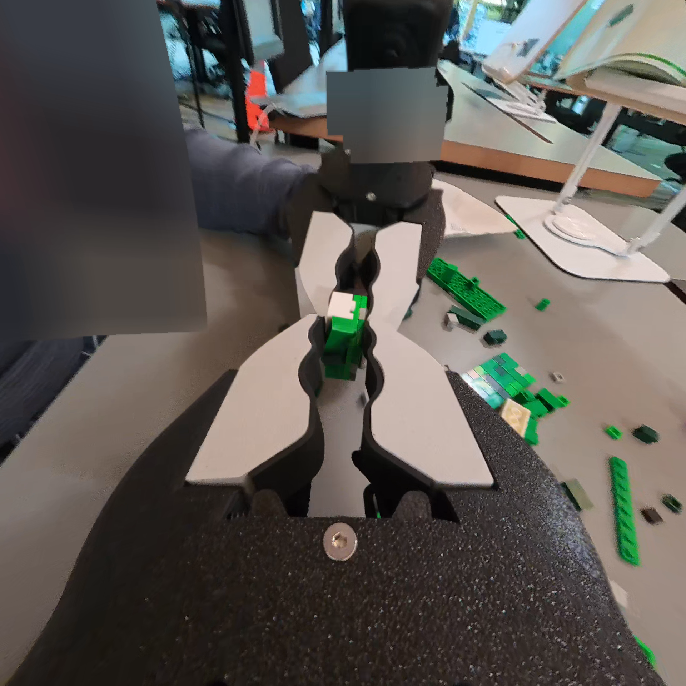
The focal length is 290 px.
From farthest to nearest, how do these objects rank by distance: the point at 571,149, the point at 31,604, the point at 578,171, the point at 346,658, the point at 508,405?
the point at 571,149 → the point at 578,171 → the point at 508,405 → the point at 31,604 → the point at 346,658

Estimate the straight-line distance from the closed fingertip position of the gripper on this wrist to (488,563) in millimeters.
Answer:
109

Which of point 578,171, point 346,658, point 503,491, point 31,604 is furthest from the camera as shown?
point 578,171

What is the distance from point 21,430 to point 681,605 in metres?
0.439

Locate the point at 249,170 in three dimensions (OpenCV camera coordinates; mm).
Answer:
(-87, -160, 267)

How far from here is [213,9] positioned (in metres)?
2.937

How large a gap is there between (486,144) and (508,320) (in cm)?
44.7

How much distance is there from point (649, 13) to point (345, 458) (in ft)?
1.757

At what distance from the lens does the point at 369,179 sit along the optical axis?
18.0cm

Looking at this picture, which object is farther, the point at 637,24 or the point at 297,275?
the point at 637,24

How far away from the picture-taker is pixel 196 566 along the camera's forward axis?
4.6 cm

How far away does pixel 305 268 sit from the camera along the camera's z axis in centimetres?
16.4

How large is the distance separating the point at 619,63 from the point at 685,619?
0.503 m

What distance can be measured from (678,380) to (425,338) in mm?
234

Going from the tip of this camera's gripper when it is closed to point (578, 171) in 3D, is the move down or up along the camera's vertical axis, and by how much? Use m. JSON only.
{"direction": "up", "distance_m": 0.249}

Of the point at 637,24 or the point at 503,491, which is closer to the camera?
the point at 503,491

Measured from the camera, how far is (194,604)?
0.042 metres

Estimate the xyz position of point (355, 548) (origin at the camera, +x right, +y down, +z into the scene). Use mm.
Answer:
(2, 35, 49)

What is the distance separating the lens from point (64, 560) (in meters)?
0.128

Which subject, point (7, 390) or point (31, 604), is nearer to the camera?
point (31, 604)

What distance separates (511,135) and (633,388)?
0.633 m

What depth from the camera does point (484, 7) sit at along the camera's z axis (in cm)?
464.0

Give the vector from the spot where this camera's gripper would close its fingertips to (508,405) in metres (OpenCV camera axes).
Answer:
(0.117, 0.054, 0.060)

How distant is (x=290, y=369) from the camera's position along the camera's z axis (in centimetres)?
9.3

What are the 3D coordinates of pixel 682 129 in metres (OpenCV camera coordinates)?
(1.820, -1.142, 1.542)

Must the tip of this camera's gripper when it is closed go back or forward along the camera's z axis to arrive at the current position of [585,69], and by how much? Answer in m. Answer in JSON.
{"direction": "forward", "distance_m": 0.209}

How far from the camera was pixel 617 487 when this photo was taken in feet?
0.600
